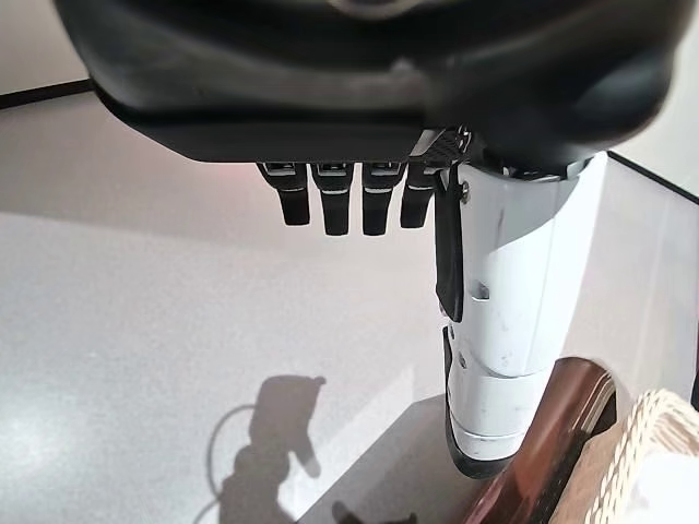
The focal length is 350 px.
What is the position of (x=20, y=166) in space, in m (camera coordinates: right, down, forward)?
(-0.732, -0.195, 0.769)

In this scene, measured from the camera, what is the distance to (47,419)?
1.636 ft

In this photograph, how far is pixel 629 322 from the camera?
2.574ft

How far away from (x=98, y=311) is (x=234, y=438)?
0.322 metres

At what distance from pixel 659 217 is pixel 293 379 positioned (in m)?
1.165

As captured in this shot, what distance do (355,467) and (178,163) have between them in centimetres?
75.4

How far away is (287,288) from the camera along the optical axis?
0.680 metres

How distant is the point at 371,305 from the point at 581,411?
42.3 cm

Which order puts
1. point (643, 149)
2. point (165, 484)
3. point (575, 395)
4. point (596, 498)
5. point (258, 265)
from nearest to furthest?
point (596, 498) < point (575, 395) < point (165, 484) < point (258, 265) < point (643, 149)

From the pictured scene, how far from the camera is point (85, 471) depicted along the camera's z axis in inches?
18.51

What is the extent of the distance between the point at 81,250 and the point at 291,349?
0.443m

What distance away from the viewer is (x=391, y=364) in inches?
24.27

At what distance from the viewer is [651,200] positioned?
1119 millimetres

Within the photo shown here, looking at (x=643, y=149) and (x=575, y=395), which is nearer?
(x=575, y=395)

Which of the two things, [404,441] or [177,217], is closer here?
[404,441]

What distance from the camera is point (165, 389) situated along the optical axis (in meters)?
0.544

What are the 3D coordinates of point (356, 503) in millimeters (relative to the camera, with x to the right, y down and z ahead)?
(-2, 339, 487)

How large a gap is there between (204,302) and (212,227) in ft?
0.597

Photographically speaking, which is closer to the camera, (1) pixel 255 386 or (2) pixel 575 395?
(2) pixel 575 395

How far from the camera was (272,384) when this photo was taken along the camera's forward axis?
0.568 m

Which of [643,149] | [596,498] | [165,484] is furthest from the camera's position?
[643,149]

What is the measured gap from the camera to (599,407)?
301 millimetres

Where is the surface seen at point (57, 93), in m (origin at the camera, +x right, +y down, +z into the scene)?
(-0.797, -0.432, 0.941)
